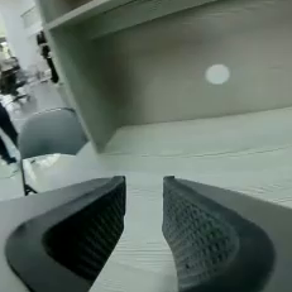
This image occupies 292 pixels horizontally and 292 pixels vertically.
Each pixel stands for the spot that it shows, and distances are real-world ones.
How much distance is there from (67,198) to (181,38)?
0.410 metres

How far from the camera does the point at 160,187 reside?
0.360 metres

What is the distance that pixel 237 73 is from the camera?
1.298 ft

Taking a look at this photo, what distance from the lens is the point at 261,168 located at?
1.020 feet

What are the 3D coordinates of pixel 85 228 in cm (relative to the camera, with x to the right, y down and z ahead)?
(-2.6, 3.7, 8.4)

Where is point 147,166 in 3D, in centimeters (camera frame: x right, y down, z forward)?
(0.3, 4.3, 41.8)

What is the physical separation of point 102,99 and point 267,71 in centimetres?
42.7

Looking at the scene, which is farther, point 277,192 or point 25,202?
point 277,192

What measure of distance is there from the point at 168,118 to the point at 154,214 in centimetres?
28.7

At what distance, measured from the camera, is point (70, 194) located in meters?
0.093

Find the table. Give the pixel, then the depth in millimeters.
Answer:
(268, 131), 368 millimeters

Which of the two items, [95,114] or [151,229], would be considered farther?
[95,114]

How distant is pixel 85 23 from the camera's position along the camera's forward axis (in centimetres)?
40.1

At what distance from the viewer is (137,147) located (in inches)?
19.22

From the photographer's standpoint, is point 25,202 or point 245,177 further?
point 245,177

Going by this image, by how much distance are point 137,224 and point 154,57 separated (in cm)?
36.1

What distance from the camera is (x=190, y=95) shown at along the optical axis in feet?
1.539

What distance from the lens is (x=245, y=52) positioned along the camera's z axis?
357mm
